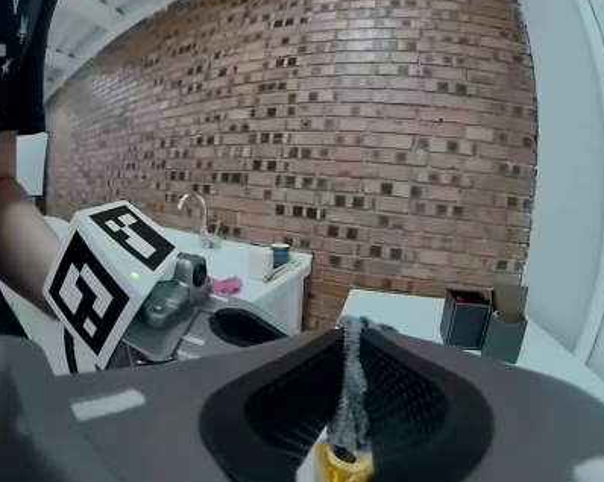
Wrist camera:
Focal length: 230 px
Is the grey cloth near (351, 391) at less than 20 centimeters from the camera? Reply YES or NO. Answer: YES.
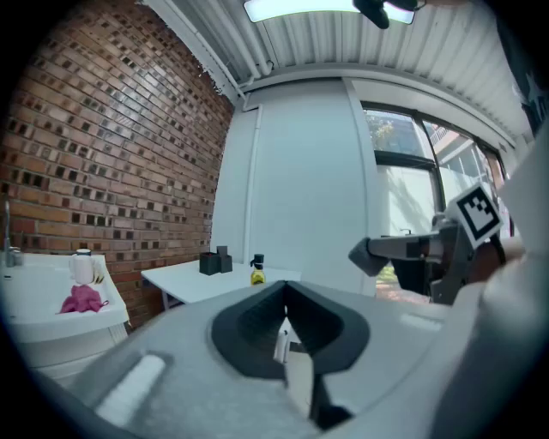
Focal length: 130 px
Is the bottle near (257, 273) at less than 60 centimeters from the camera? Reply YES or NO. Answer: YES.
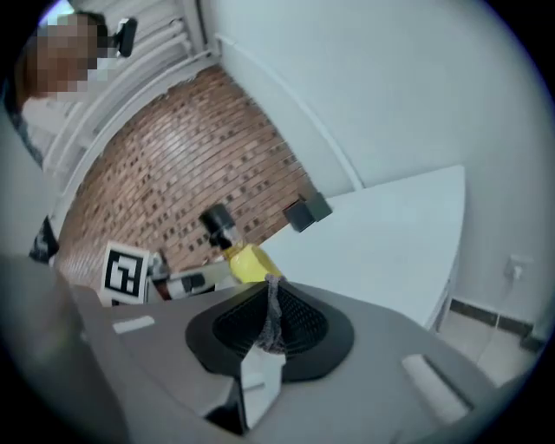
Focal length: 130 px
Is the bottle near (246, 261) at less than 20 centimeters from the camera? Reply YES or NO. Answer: YES.
